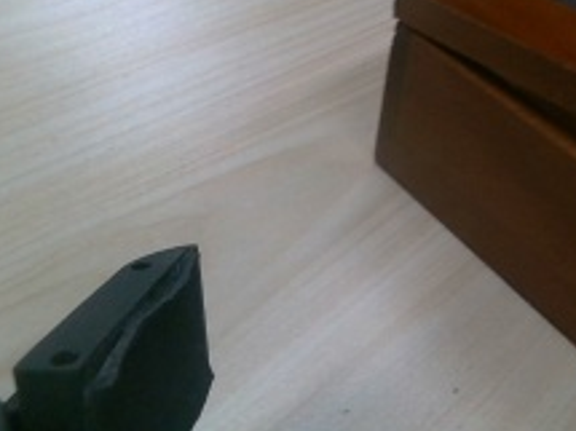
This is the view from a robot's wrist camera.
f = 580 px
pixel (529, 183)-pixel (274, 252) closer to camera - Pixel (529, 183)
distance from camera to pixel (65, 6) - 9.4 in
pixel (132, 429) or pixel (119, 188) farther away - Pixel (119, 188)
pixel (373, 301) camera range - 6.2 in
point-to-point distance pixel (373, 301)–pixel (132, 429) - 3.7 in
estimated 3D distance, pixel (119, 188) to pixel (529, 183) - 4.6 in
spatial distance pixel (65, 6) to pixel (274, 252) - 5.5 in
